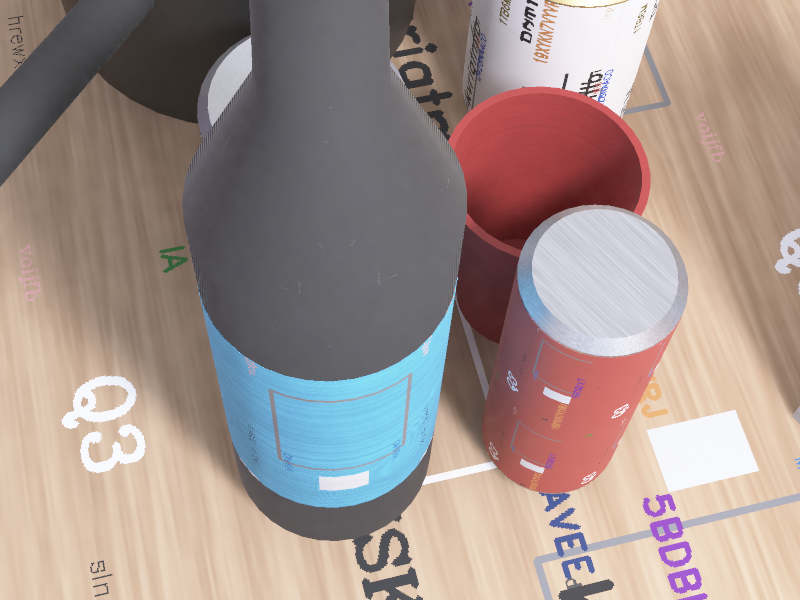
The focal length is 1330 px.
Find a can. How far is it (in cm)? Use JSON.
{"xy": [580, 344], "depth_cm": 39.8}
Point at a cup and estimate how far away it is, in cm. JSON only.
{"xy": [534, 180], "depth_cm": 52.9}
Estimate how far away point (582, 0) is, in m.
0.489
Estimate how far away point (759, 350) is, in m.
0.546
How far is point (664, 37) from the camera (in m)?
0.618
